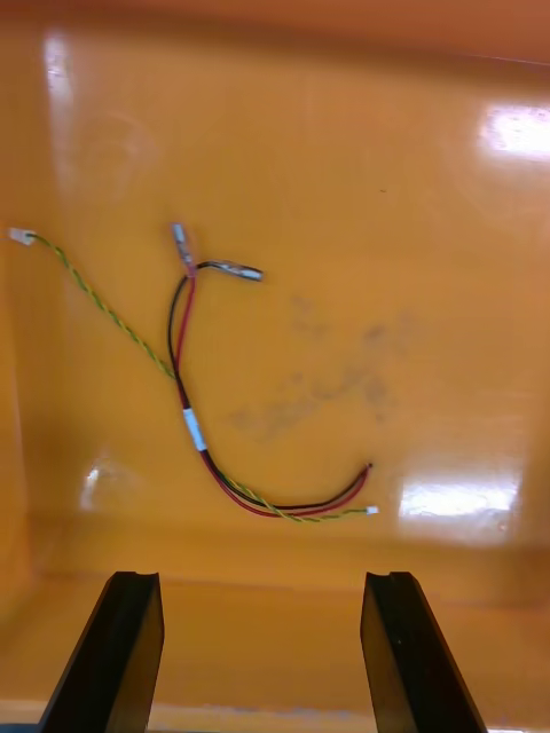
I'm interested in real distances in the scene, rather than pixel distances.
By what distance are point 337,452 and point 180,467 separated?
7.8 centimetres

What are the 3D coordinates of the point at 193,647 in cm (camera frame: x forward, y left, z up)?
(22.0, 3.6, -13.9)

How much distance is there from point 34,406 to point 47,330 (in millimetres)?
39

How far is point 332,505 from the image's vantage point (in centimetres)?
23.6

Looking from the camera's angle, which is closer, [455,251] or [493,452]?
[455,251]

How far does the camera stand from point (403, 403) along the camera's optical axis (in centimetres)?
21.5

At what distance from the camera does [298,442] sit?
0.726ft

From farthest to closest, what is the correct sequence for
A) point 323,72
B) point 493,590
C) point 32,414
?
point 493,590 → point 32,414 → point 323,72

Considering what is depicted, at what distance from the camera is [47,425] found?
216 mm

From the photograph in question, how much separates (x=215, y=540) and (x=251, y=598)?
0.041 metres

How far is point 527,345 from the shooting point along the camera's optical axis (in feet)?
0.674

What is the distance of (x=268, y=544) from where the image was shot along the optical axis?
0.244 meters

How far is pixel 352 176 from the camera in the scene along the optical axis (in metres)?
0.178

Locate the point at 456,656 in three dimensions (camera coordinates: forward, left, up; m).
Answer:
(0.236, -0.101, -0.154)

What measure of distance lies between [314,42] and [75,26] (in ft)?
0.279

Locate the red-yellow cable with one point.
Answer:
[190, 426]

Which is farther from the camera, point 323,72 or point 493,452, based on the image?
point 493,452

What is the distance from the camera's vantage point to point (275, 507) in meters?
0.234
